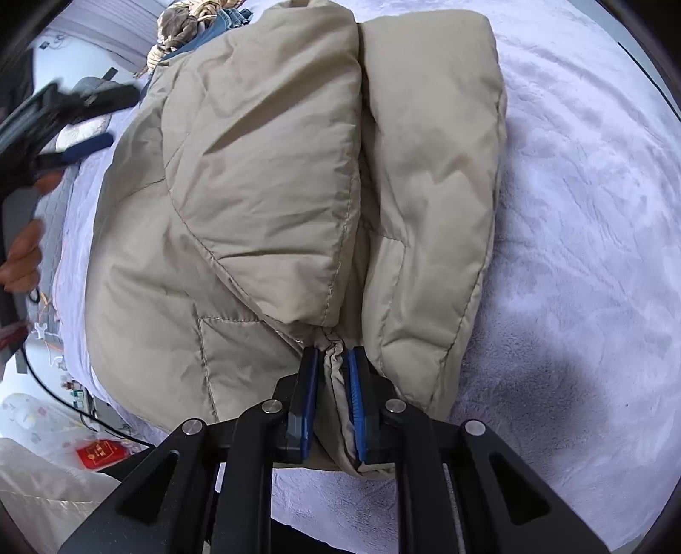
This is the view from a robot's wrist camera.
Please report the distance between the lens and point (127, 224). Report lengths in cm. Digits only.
14.5
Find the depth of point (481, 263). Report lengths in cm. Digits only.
7.9
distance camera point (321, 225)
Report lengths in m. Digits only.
0.099
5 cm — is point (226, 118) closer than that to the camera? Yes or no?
No.
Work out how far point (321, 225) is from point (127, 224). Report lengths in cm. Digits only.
15.7
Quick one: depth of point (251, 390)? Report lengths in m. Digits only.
0.116
